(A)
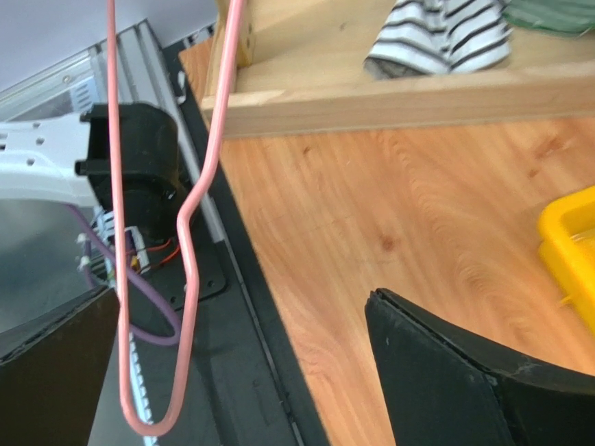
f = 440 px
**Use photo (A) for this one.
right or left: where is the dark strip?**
Right

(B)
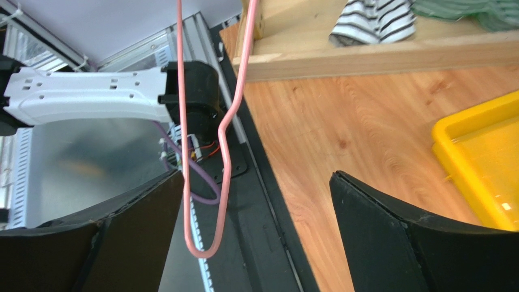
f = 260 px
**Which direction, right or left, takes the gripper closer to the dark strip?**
Right

